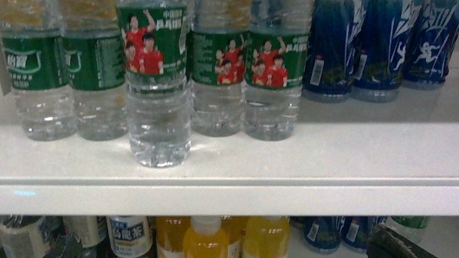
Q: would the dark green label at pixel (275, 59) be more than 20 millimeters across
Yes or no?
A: yes
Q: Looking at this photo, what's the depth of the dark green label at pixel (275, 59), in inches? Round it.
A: Roughly 14 inches.
